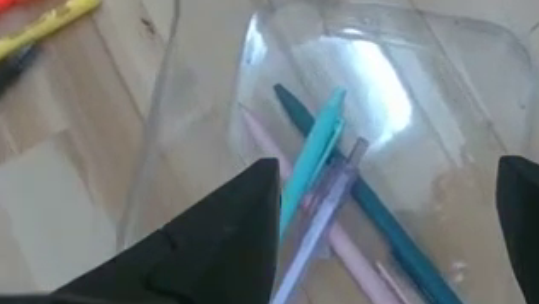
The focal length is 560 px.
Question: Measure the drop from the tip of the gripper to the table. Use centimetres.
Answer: 16.3 cm

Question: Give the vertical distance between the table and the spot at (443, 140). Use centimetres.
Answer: 0.0 cm

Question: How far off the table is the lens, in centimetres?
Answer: 27.4 cm

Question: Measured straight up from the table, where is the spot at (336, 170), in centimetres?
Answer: 1.6 cm

